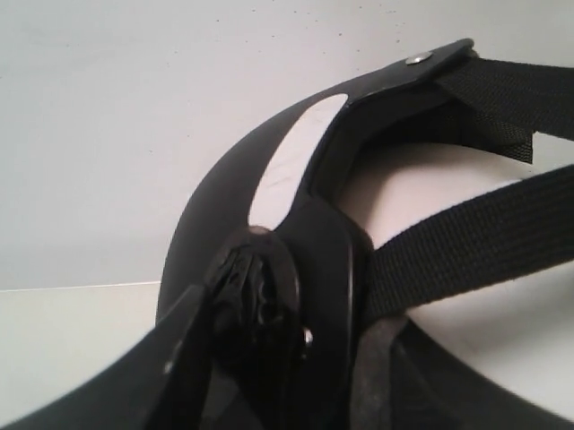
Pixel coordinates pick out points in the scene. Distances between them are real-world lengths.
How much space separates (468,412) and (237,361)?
5.2 centimetres

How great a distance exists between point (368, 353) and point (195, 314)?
0.04 meters

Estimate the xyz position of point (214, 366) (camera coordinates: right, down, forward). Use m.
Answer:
(-0.017, 0.041, 0.106)

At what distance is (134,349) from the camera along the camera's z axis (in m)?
0.08

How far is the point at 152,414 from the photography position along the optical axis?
0.06 m

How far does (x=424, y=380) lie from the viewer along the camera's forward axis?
72 millimetres

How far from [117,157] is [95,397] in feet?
1.87

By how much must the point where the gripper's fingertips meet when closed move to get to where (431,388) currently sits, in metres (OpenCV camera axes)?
(0.023, -0.002, -0.051)

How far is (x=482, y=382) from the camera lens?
7.2 centimetres

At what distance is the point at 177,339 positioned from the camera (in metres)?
0.09

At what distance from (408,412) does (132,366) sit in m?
0.05

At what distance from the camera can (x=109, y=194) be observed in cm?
61.9

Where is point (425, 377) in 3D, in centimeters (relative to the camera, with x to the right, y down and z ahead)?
(2.3, 3.0, 7.3)

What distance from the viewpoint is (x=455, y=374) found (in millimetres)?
74

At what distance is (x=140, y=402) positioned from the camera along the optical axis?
0.215ft

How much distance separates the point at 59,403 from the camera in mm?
66

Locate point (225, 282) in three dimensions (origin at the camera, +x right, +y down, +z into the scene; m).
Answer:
(-0.015, 0.022, 0.112)

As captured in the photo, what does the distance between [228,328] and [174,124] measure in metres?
0.50

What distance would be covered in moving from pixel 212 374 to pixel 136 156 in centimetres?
52.8
